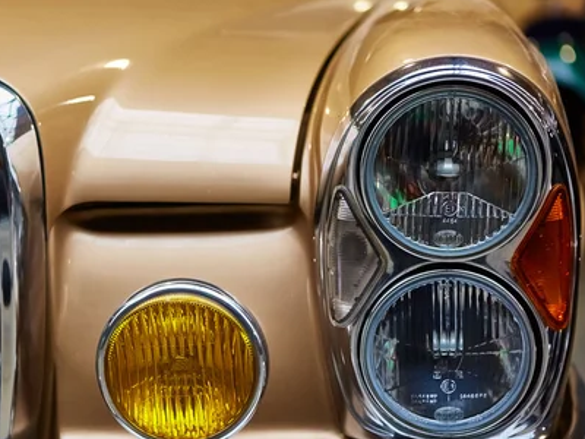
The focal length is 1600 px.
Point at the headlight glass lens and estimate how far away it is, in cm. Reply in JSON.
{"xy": [451, 170], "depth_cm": 128.0}
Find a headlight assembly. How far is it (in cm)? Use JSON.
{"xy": [451, 258], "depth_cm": 128.1}
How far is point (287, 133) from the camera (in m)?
1.332
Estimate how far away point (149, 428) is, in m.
1.322
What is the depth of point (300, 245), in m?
1.331
